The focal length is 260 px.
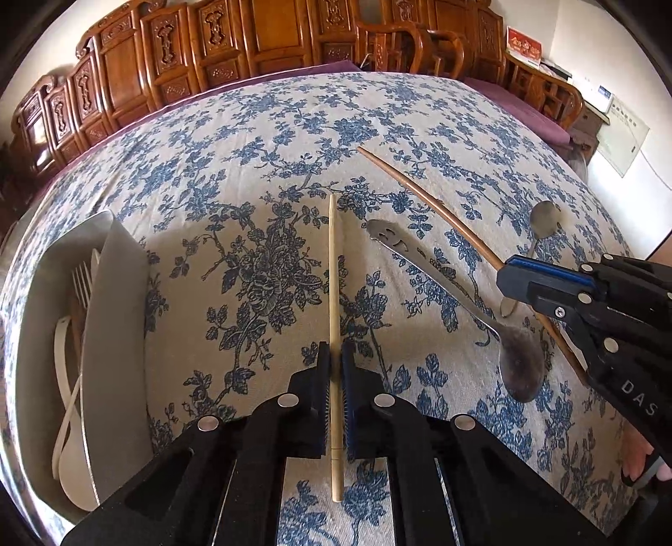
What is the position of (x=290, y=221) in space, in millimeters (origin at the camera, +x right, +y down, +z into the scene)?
(-32, -47, 180)

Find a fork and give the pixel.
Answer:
(82,279)

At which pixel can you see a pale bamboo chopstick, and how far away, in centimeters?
(333, 273), 14.9 centimeters

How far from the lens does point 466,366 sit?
127 millimetres

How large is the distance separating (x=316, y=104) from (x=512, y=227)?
11.43 inches

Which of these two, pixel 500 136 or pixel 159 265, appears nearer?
pixel 159 265

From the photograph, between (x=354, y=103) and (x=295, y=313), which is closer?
(x=295, y=313)

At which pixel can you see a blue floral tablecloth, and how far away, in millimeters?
(261, 139), 244 millimeters

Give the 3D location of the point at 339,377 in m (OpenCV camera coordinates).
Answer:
(0.002, 0.042, 0.113)

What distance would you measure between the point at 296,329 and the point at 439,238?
0.379 ft

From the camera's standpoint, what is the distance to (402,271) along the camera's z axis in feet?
0.52

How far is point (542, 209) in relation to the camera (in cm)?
16.9

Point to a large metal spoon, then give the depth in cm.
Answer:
[521, 370], 11.6 cm

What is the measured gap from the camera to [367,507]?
92 mm

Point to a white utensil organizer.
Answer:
(113,336)

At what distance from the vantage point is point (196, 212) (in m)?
0.19

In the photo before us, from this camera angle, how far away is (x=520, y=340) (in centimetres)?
12.3

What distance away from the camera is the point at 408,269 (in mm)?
158

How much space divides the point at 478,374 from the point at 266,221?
0.17 meters

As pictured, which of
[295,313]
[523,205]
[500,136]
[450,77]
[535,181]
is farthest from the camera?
[450,77]

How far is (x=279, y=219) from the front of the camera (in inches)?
7.12

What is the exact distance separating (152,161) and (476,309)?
389mm
